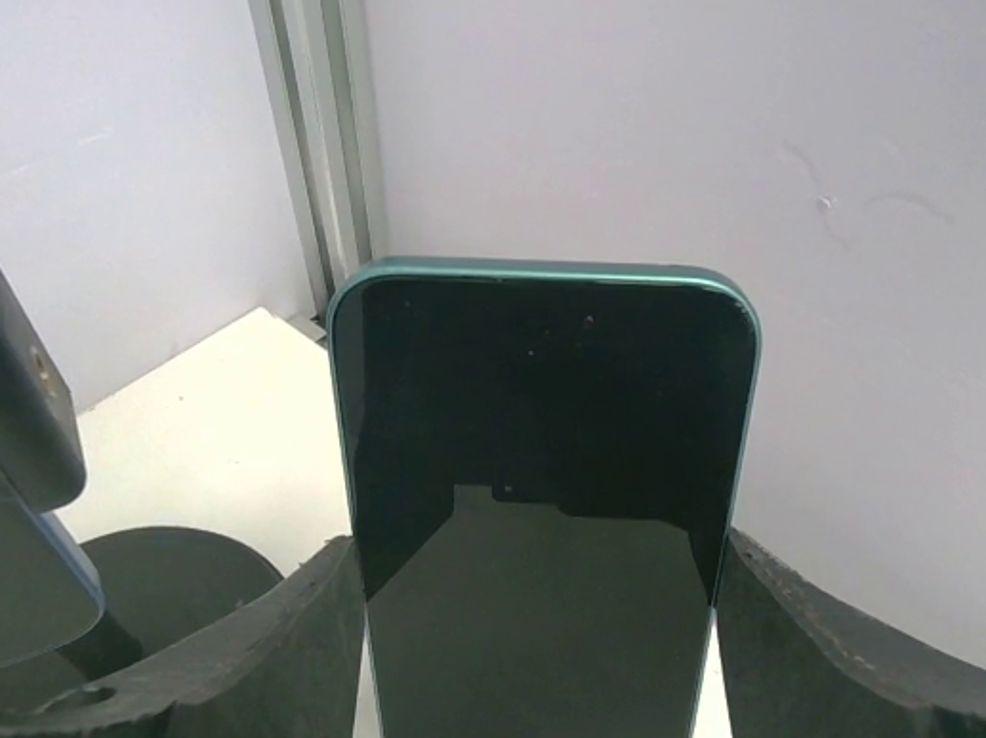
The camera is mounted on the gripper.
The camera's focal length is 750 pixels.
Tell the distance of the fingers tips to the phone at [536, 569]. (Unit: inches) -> 0.4 inches
